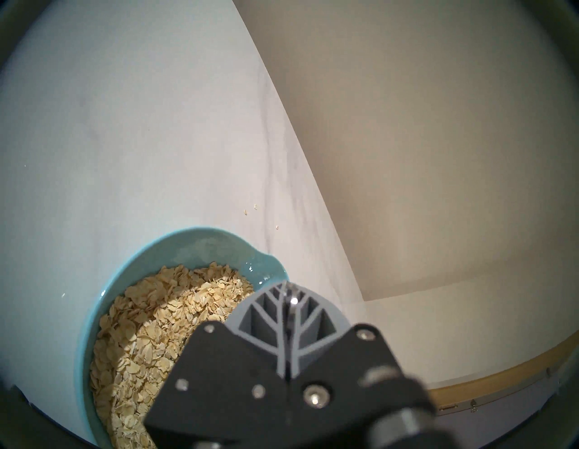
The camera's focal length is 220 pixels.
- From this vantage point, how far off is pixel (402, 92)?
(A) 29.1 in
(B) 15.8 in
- (A)
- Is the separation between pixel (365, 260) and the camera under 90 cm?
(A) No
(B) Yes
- (A)
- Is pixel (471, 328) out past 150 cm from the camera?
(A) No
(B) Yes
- (A)
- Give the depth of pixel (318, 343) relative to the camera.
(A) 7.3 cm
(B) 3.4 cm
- (A)
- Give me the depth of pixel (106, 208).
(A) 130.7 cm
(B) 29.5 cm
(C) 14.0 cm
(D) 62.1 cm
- (C)
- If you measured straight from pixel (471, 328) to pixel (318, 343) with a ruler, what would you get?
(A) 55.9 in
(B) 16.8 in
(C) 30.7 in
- (A)
